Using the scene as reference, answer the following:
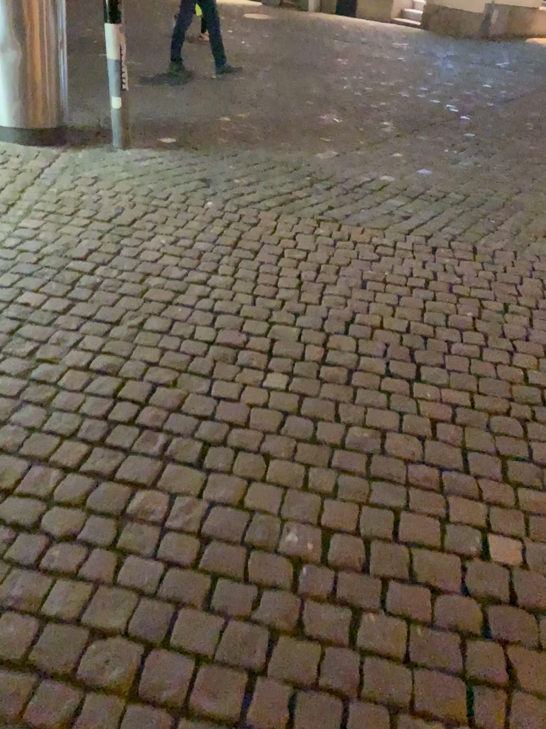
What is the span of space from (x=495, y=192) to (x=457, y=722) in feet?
12.0

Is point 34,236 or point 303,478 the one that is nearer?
point 303,478

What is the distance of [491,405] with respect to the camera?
7.26 feet

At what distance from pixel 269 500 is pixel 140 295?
1210 mm

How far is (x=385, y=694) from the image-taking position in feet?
4.28

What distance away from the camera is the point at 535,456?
201 cm

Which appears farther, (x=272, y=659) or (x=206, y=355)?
(x=206, y=355)

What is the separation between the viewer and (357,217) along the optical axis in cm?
369

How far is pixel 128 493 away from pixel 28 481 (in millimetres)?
264

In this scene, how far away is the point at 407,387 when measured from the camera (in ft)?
7.43

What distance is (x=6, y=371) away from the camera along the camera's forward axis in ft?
6.98

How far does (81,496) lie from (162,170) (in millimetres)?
2811

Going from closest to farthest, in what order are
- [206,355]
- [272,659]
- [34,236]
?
[272,659] < [206,355] < [34,236]

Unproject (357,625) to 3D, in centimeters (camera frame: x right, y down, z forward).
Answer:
(18, 56, 144)

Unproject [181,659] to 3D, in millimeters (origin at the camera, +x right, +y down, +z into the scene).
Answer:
(-183, 591, 1330)

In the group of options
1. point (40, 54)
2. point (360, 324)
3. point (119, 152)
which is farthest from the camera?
point (119, 152)

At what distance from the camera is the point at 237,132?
4927 millimetres

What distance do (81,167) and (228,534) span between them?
2966mm

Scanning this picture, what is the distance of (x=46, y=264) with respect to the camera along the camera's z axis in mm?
2802

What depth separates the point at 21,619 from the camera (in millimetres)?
1372

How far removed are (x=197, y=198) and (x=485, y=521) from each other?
2563mm

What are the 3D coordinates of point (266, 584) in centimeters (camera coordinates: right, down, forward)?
(-2, 50, 151)

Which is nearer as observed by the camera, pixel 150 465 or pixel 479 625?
pixel 479 625
